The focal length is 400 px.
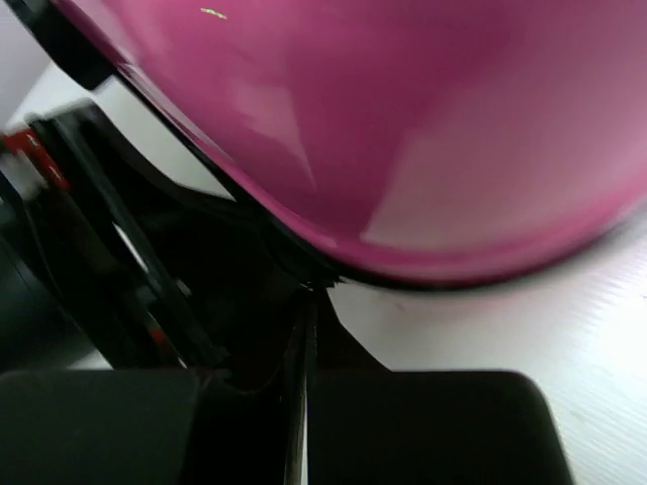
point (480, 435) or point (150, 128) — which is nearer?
point (480, 435)

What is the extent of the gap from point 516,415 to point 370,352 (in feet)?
0.659

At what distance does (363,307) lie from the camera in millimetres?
236

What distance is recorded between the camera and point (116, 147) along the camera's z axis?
10.9 cm

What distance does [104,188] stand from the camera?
106mm

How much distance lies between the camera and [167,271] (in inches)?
4.50

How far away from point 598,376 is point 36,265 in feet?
0.724

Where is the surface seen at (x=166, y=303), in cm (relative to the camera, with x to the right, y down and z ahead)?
(-4.6, 1.7, 11.5)

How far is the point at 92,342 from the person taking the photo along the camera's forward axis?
0.361 ft

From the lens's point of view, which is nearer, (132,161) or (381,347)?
(132,161)

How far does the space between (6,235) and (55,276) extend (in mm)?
15

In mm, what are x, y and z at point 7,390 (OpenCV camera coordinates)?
(-27, 12, 33)

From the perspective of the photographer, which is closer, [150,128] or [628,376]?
[628,376]

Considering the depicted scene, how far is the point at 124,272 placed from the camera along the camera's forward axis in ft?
0.371

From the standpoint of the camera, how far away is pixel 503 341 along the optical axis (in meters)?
0.200

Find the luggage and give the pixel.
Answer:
(425, 132)

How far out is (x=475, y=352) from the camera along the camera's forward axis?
8.02 inches

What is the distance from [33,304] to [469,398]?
4.69 inches
